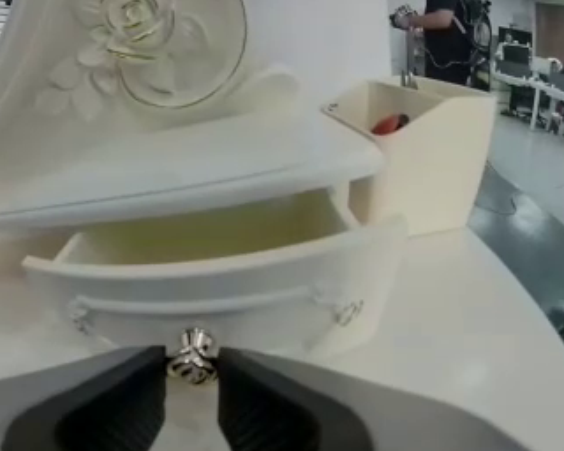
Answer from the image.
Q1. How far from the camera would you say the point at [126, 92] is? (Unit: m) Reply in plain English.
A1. Looks like 0.183 m.

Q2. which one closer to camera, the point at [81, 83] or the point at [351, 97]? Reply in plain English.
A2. The point at [81, 83] is in front.

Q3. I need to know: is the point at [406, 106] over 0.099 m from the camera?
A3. Yes.

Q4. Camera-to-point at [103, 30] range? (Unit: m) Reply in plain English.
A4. Roughly 0.149 m from the viewpoint.

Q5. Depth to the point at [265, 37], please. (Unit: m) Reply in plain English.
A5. The point at [265, 37] sits about 0.201 m away.

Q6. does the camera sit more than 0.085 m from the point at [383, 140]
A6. Yes.

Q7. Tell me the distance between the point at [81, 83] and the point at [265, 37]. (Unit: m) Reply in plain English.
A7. 0.166 m or so.

